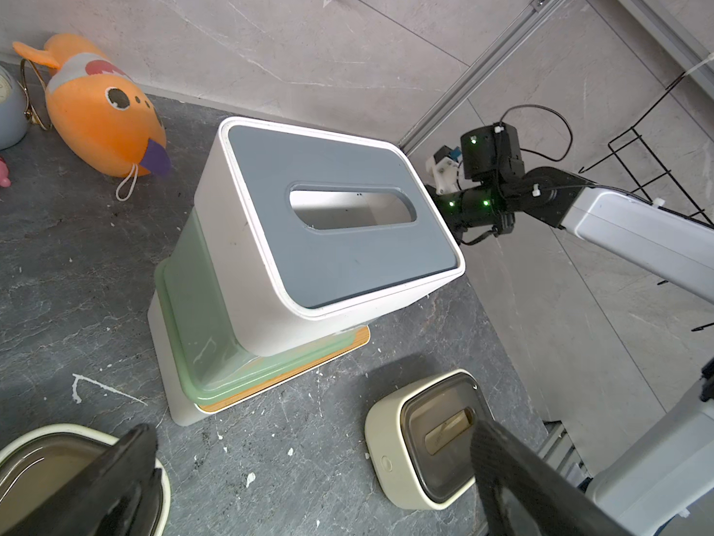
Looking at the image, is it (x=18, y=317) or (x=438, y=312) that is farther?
(x=438, y=312)

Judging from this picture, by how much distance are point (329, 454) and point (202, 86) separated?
1.877 feet

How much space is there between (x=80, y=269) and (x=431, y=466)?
0.44m

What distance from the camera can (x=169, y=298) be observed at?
0.26m

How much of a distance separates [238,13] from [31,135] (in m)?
0.32

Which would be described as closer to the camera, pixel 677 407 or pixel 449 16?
pixel 677 407

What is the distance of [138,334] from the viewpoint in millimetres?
314

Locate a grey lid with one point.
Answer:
(336, 219)

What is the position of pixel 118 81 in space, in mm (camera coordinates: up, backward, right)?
(185, -312, -254)

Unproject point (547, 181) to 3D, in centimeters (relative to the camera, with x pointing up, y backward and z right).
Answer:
(9.5, -41.2, 21.9)

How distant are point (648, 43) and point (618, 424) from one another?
65.6 centimetres

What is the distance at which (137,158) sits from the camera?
0.33m

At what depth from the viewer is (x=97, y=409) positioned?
0.881 feet

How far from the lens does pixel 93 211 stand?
33.4cm

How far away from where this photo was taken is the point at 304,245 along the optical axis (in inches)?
6.76

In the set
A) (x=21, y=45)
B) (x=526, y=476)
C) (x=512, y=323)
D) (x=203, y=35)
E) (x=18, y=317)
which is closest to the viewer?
(x=526, y=476)

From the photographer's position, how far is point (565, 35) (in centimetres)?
70.3

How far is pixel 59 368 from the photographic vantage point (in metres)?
0.26
